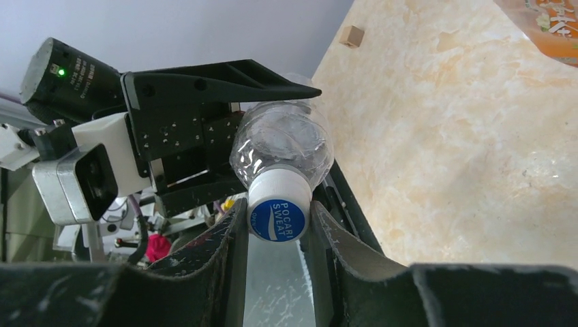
From the camera, pixel [433, 235] is more distant than pixel [186, 186] by 0.100 meters.
Of pixel [119, 146] and pixel [395, 69], the camera is closer to pixel [119, 146].
distance from pixel [553, 39] to pixel [146, 137] is roughly 0.314 meters
Weighing pixel [234, 225] against pixel [146, 137] for camera distance, the nearer is pixel [234, 225].
Judging by eye, pixel [553, 39] is 0.226 meters from the camera.
As the crow flies, pixel [119, 146] to pixel [186, 186] is 0.054 meters.
